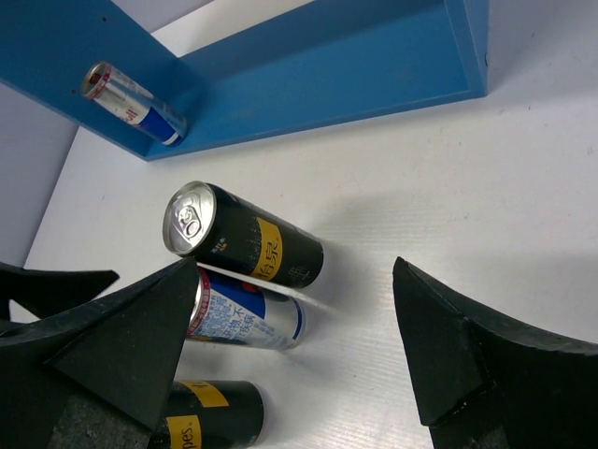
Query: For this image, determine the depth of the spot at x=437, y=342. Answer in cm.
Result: Maybe 9.6 cm.
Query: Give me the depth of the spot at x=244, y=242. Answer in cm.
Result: 26.4 cm from the camera.
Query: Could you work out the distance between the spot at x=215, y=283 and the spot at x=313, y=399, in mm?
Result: Somewhere around 142 mm.
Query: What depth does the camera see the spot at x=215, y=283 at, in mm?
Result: Roughly 258 mm from the viewpoint.
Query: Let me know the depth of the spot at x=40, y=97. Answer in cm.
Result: The depth is 46.5 cm.
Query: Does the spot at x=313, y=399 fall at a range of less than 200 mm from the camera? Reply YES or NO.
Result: NO
